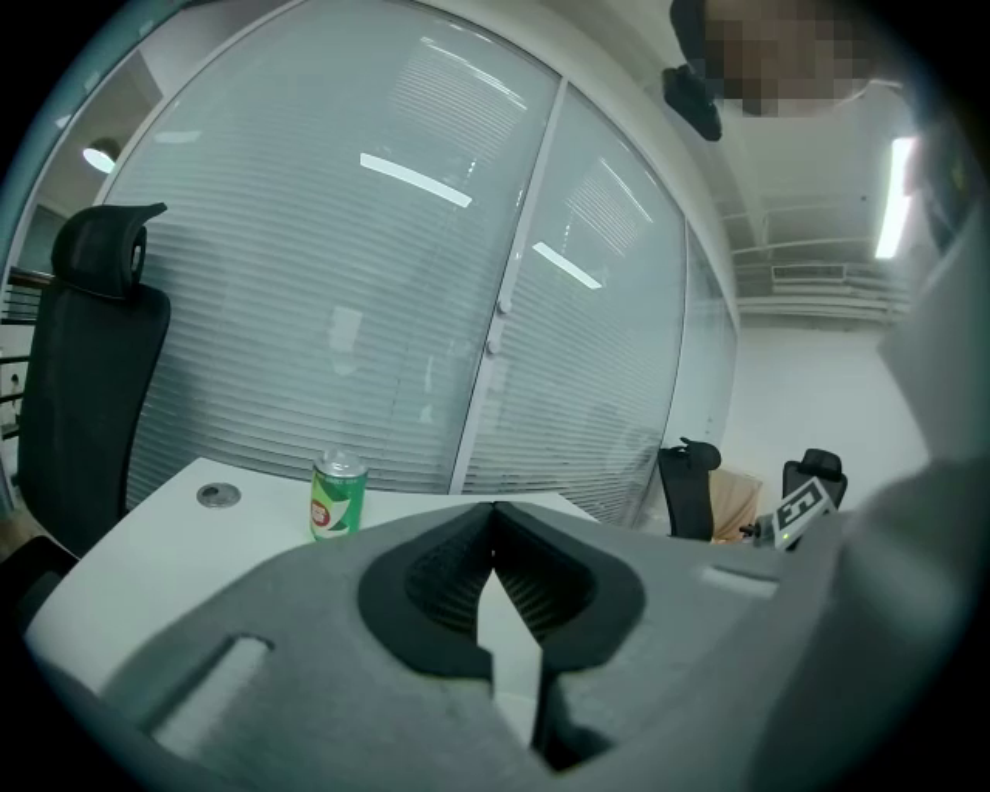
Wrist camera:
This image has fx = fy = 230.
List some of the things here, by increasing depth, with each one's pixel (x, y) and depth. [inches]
- green soda can: [339, 477]; 8.5 in
- black office chair: [684, 471]; 36.8 in

